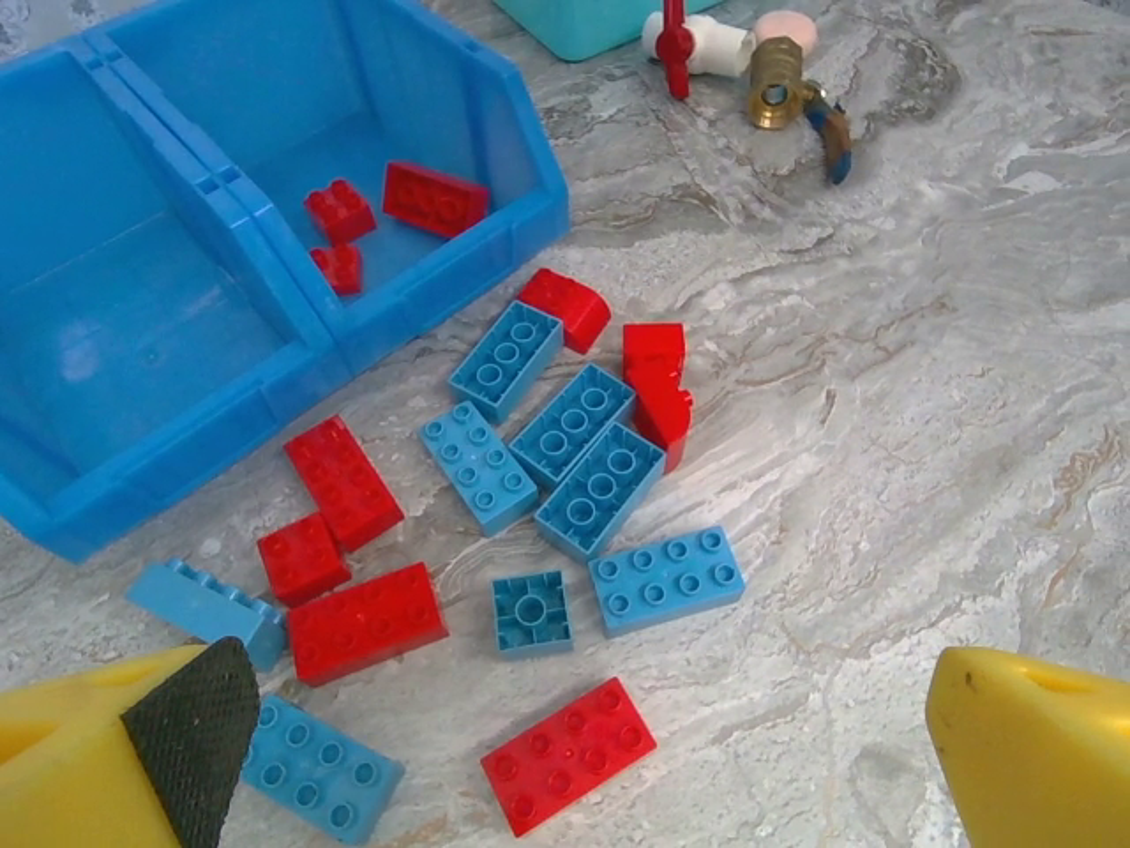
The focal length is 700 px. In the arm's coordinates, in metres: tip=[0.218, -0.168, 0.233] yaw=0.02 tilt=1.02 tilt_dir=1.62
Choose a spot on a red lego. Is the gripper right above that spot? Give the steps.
Red lego: at (571, 755)
Where the gripper would land: (612, 808)
Error right in the image ≈ -0.016 m
Error up in the image ≈ 0.017 m
Image right, in the arm's axes = (cos(yaw), sin(yaw)) = (cos(0.02), sin(0.02)) = (1.000, 0.020)
Image up, in the arm's axes = (-sin(yaw), cos(yaw)) = (-0.020, 1.000)
Move = error right × image right + error up × image up = -0.016 × (1.000, 0.020) + 0.017 × (-0.020, 1.000) = (-0.016, 0.017) m
Target = tip + move = (0.218, -0.168) + (-0.016, 0.017) = (0.202, -0.151) m
Distance to move = √((-0.016)² + 0.017²) = 0.023 m
Lined up (within 0.02 m)? 0.023 ≥ 0.02, so no
